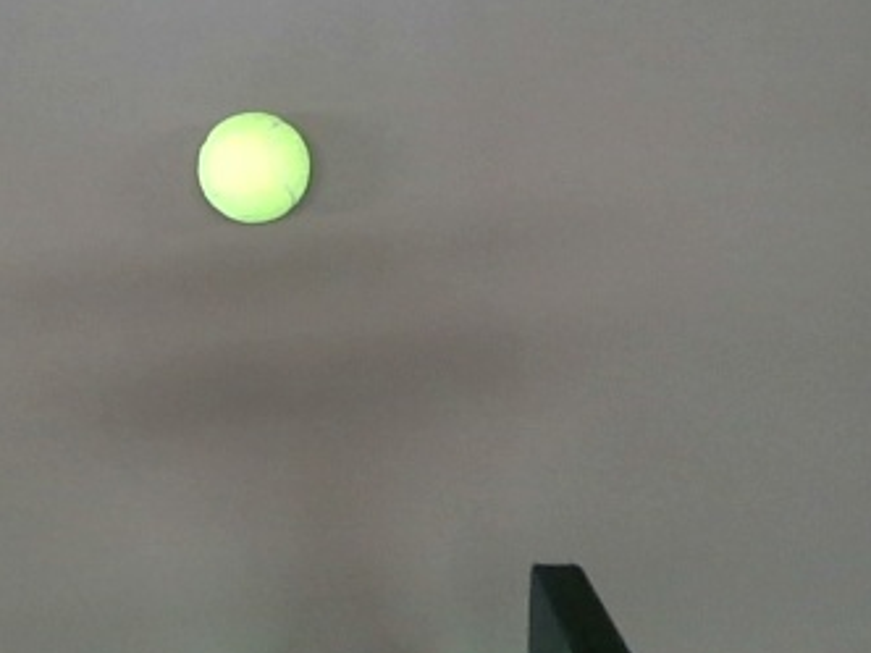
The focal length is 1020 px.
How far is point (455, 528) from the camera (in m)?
0.68
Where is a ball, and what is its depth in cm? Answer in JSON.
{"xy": [253, 169], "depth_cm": 59.0}
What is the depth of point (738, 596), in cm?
69.2
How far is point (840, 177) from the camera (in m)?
0.63
